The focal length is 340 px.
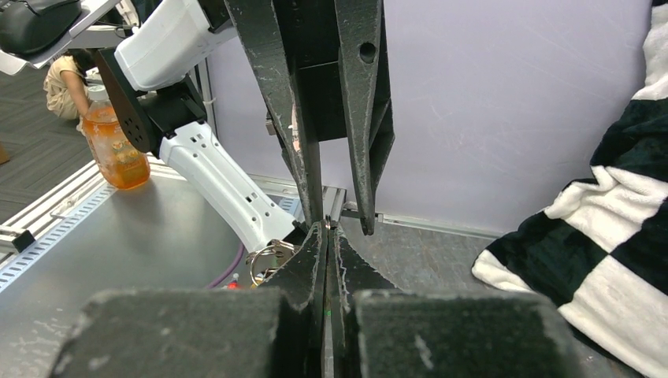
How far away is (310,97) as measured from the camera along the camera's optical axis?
0.19m

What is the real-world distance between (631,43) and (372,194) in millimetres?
603

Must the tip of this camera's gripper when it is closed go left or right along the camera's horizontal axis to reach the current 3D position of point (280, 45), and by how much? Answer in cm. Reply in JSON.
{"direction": "left", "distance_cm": 2.2}

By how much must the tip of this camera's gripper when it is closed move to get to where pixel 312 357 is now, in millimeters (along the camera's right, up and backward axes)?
(-2, -12, 92)

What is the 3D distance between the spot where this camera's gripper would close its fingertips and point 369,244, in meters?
0.50

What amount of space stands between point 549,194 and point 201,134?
654 mm

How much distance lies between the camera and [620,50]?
0.52 meters

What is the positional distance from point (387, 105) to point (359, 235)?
48.4 centimetres

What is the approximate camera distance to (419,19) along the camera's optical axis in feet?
1.78

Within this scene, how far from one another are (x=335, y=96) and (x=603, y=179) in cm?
50.6

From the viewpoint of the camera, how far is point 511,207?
709 mm

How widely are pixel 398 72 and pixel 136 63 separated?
405 mm

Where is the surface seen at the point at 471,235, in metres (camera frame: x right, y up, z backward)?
(0.279, -0.092, -0.681)

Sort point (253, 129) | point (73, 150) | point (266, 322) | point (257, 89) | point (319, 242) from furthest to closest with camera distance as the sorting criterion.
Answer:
point (73, 150)
point (253, 129)
point (257, 89)
point (319, 242)
point (266, 322)

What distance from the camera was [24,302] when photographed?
0.49 m

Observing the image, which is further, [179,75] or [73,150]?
[73,150]

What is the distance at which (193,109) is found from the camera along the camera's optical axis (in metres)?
0.45

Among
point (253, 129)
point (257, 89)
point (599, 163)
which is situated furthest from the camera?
point (253, 129)

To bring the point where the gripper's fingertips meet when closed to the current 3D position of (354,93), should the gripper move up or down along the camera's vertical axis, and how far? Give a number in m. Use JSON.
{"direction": "up", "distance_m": 0.060}

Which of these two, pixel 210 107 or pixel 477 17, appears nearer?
pixel 477 17

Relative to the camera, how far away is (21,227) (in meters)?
0.60

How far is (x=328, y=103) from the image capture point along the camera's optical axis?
196mm

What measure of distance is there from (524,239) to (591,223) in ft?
0.35

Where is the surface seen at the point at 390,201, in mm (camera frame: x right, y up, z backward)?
(128, -24, -753)

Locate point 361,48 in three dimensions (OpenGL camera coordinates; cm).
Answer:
(1.3, 6.3, -15.1)

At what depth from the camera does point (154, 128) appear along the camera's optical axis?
41.0 cm

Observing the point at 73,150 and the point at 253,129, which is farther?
the point at 73,150
